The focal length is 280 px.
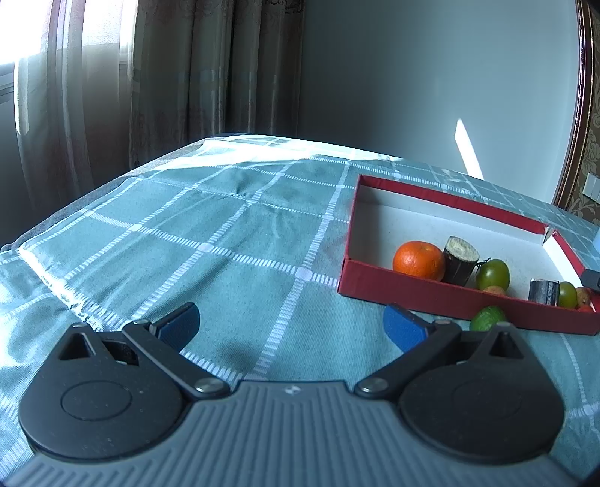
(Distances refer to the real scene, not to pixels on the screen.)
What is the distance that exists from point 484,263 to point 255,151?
1.415 ft

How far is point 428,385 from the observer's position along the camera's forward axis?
0.055 meters

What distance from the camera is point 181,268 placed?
0.694 feet

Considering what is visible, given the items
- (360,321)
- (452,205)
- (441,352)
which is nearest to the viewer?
(441,352)

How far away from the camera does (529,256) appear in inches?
10.64

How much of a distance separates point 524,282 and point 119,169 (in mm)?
887

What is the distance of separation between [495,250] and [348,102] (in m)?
1.035

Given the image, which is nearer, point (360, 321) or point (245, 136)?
point (360, 321)

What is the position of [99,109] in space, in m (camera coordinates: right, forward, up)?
(-0.520, 0.560, 0.345)

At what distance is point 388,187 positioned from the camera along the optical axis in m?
0.333

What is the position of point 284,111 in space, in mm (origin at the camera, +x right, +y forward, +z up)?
(-38, 1200, 583)

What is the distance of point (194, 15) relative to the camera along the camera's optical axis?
60.5 cm

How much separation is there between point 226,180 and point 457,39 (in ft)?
3.557

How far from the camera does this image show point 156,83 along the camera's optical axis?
679 mm

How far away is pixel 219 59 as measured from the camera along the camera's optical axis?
718 millimetres

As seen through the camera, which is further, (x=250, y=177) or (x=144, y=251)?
(x=250, y=177)

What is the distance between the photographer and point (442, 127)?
950 mm

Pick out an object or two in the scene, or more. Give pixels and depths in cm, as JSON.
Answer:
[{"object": "tabletop", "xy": [225, 244], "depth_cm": 24.9}]
